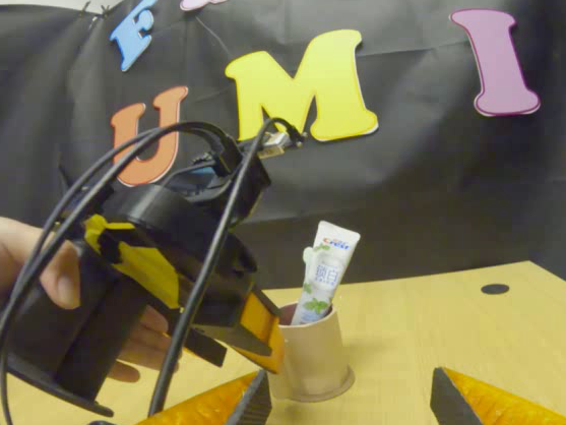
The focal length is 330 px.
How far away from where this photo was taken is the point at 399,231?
64.4 cm

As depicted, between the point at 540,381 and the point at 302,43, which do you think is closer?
the point at 540,381

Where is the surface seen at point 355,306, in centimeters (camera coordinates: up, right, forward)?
(-19.1, 12.5, 55.2)

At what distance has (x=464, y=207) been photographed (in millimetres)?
585

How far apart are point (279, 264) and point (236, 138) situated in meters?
0.362

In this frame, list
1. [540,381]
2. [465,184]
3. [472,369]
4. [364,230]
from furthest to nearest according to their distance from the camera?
[364,230] > [465,184] > [472,369] > [540,381]

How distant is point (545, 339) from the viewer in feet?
0.901

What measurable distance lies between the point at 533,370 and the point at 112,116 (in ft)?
4.169

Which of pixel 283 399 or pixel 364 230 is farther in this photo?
pixel 364 230

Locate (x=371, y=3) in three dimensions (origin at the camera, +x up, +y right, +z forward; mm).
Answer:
(597, 179, 631)

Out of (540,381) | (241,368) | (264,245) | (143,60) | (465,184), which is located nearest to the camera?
(540,381)

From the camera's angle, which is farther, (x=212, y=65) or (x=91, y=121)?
(x=91, y=121)

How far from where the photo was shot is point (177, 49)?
86.2 centimetres

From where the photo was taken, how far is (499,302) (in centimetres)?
41.6

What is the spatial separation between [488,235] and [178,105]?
34.50 inches

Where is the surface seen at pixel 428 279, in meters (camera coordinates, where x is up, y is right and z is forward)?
(-0.156, 0.297, 0.614)

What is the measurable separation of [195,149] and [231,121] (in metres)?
0.126

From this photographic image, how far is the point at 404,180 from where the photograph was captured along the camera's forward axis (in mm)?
620

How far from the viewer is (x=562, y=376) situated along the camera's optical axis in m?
0.196

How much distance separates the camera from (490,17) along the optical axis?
46.9 centimetres

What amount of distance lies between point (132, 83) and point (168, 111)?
0.823ft

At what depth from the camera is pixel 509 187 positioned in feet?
1.770

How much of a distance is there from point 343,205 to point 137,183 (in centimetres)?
61.1
